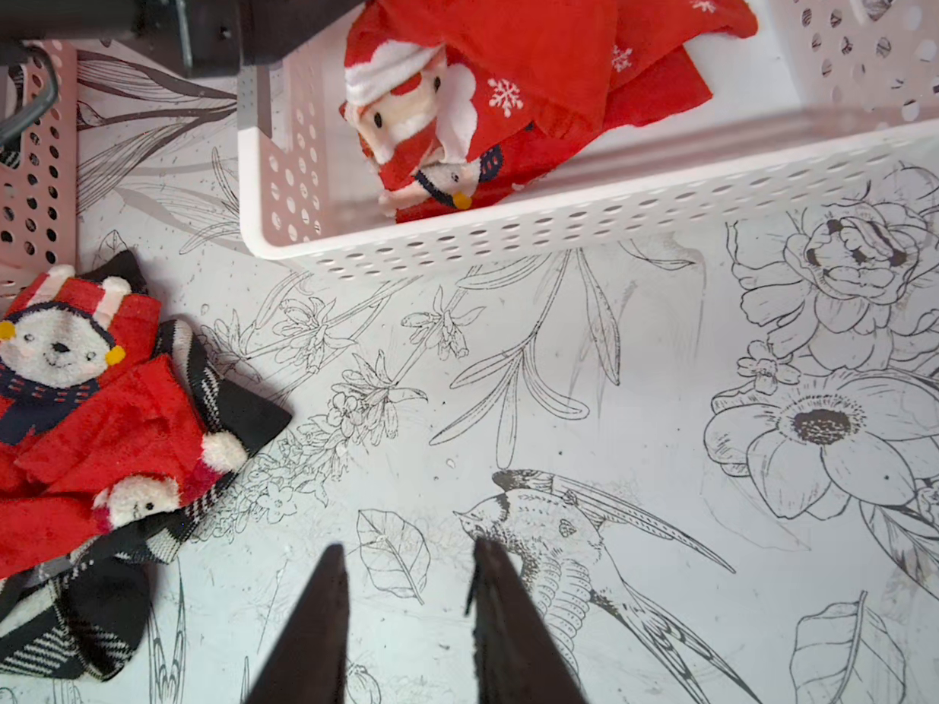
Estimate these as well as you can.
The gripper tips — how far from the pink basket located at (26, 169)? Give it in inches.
13.8 inches from the fingertips.
